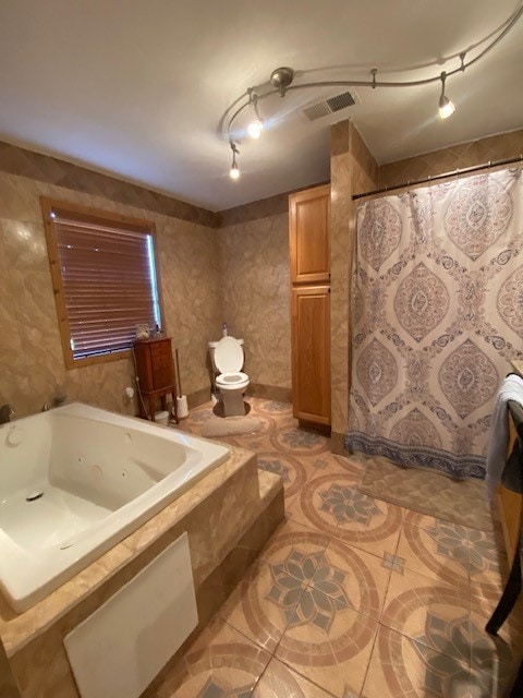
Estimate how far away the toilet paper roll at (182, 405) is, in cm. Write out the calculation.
Opposite edges: (182, 394), (183, 419)
Real span ≈ 26.2 cm
Span in the image = √((183 − 182)² + (419 − 394)²) = 25 px
Focal length ≈ 280 px
Depth = focal length × real span / span in the image = 280 × 26.2 / 25 = 293.4 cm
